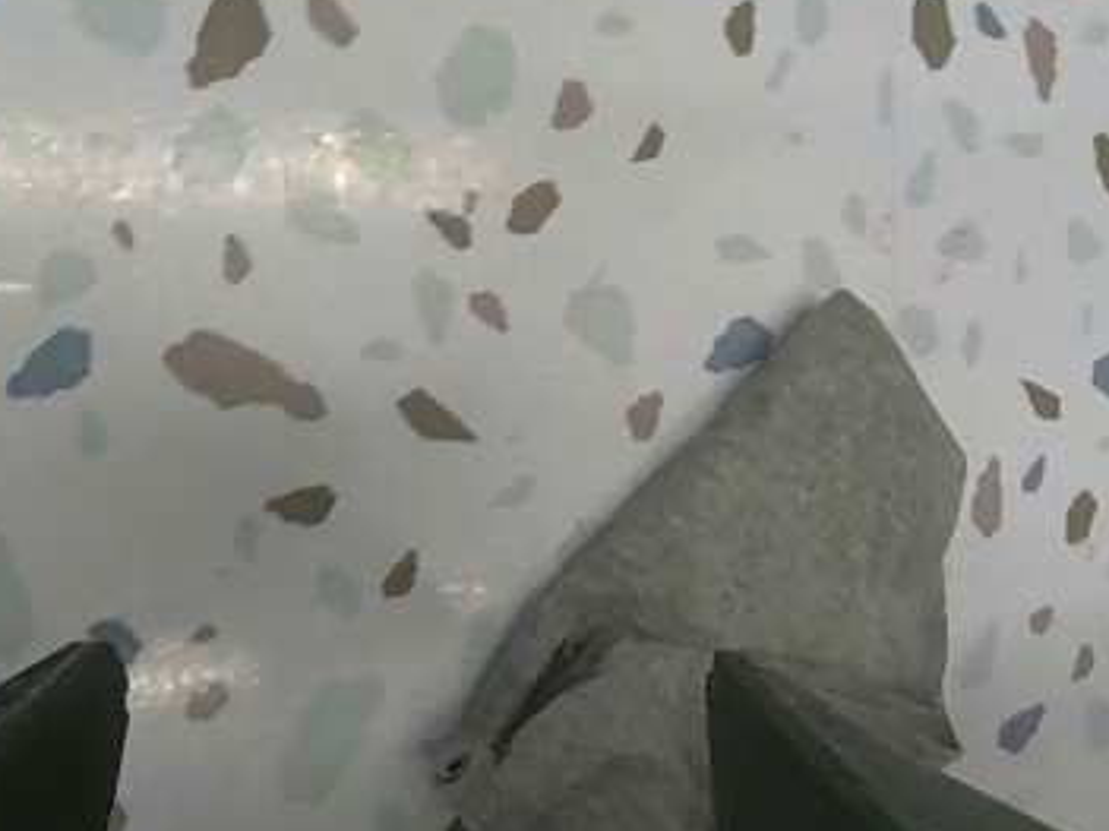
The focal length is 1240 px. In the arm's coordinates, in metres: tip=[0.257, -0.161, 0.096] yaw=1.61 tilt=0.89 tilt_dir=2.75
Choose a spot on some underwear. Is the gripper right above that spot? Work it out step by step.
Underwear: pixel (778, 526)
Going straight down, the gripper lands at: (215, 582)
Gap right in the image ≈ 0.126 m
Gap up in the image ≈ 0.005 m
Image right, in the arm's axes = (cos(yaw), sin(yaw)) = (cos(1.61), sin(1.61)) = (-0.039, 0.999)
Image up, in the arm's axes = (-sin(yaw), cos(yaw)) = (-0.999, -0.039)
Move = gap right × image right + gap up × image up = 0.126 × (-0.039, 0.999) + 0.005 × (-0.999, -0.039) = (-0.010, 0.126) m
Target = tip + move = (0.257, -0.161) + (-0.010, 0.126) = (0.247, -0.035) m
Distance to move = √((-0.010)² + 0.126²) = 0.126 m
Lined up (within 0.02 m)? 0.126 ≥ 0.02, so no
